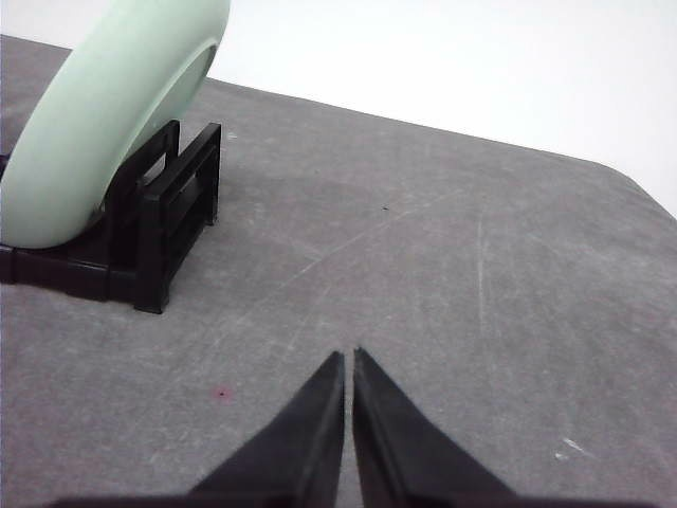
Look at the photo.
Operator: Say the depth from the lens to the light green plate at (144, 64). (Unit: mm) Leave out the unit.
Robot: 206
